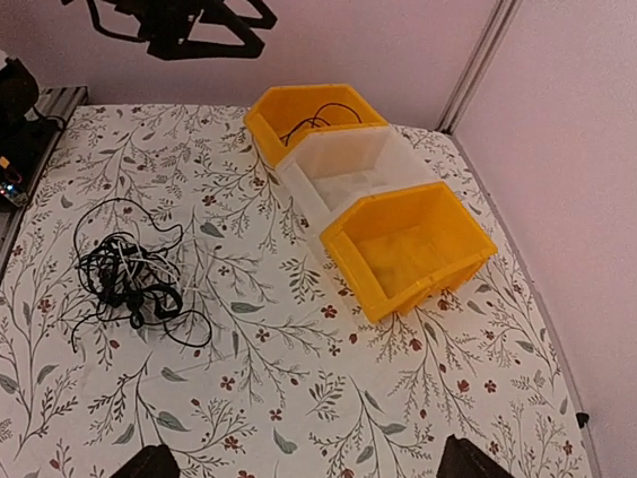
Centering the tool tip on the yellow bin seen at (403, 245) calls for a sideways translation of 13.6 cm right.
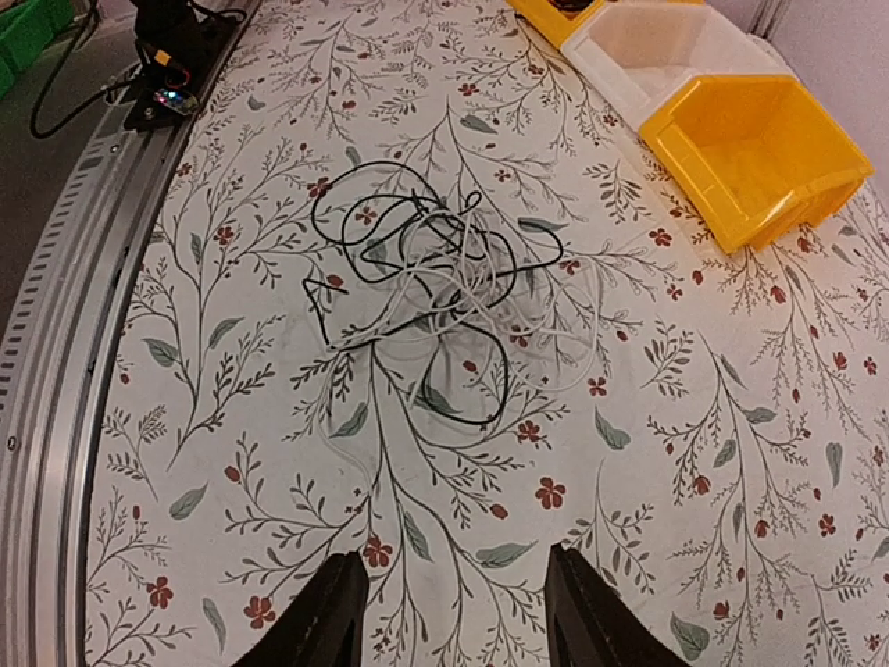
Centering the tool tip on the metal edge rail seen at (63, 330) calls for a sideways translation of 28.3 cm left.
